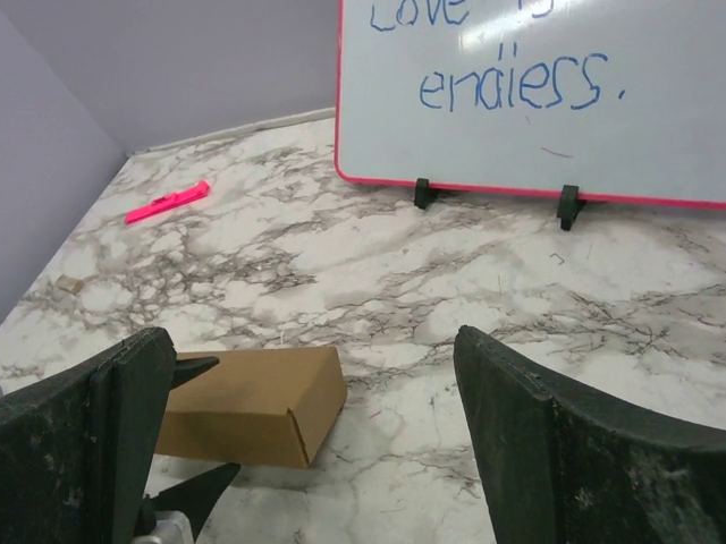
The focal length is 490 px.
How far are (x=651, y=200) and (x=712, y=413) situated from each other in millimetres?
180

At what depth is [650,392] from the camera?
363 millimetres

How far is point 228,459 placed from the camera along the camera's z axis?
39.0cm

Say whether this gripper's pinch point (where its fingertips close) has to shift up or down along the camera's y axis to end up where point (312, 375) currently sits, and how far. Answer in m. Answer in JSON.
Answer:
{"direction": "down", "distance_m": 0.062}

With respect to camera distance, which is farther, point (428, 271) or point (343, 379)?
point (428, 271)

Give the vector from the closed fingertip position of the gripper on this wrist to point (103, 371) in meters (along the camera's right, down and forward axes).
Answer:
(-0.040, 0.002, -0.047)

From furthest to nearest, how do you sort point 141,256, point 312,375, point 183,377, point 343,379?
point 141,256
point 343,379
point 312,375
point 183,377

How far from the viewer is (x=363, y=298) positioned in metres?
0.512

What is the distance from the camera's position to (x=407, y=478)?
0.379 metres

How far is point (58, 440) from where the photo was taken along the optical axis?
83mm

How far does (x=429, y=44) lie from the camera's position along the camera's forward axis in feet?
1.717

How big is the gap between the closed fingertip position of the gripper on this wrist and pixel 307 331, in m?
0.365

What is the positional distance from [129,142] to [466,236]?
792mm

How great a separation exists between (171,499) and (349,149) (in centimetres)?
42.4

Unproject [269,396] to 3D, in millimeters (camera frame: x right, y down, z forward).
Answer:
(-71, 94, 368)

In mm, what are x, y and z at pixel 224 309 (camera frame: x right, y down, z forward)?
(-165, 45, 572)

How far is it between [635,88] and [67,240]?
85.7 cm

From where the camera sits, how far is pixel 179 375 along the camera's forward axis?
330 mm

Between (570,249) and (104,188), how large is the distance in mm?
892

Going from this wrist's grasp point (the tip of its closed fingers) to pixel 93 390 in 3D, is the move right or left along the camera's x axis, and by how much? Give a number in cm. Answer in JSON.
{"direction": "left", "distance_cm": 3.9}

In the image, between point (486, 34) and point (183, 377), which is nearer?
point (183, 377)

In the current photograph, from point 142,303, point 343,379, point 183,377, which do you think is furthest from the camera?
point 142,303

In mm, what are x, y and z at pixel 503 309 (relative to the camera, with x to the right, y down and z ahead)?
(124, 34, 448)

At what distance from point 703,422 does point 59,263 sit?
0.868 m

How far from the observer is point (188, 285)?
2.060 feet

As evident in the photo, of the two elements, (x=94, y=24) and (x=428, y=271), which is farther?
(x=94, y=24)

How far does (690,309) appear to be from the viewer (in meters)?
0.392
